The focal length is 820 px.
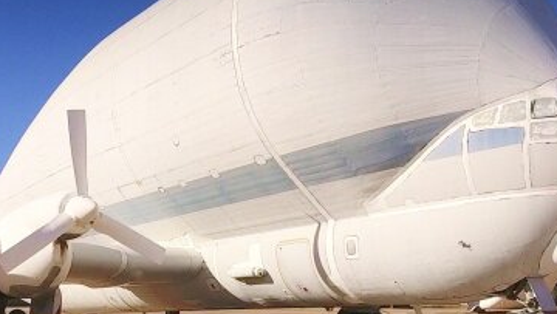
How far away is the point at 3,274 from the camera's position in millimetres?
15638

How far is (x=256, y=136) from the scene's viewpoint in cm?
1571

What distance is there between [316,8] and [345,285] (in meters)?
4.96

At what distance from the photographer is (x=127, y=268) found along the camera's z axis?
674 inches

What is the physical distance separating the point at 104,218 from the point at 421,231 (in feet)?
19.6

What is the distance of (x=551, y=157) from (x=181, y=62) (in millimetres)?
8332

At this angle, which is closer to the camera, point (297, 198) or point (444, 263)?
point (444, 263)

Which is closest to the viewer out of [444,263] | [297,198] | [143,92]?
[444,263]

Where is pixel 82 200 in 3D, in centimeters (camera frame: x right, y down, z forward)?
(-359, 80, 1496)

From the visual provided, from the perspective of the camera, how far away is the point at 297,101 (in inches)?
586

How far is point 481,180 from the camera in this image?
12875mm

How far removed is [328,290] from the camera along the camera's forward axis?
49.3 feet

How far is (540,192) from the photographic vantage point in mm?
12508

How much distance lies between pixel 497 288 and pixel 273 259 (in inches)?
175

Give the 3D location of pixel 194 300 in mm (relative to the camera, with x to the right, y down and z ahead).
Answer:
(-1898, 3231, 18533)

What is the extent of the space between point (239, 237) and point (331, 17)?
5.15 m

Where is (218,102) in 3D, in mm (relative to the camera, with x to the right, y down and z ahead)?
(-1193, -1083, 16420)

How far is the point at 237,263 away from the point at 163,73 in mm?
4734

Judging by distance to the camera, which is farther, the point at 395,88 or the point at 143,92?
the point at 143,92

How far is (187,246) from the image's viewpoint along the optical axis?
18.5 meters

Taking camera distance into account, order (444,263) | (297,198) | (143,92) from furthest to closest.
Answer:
(143,92), (297,198), (444,263)

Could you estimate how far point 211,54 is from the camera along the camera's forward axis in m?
16.7

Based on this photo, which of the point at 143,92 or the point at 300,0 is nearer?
the point at 300,0
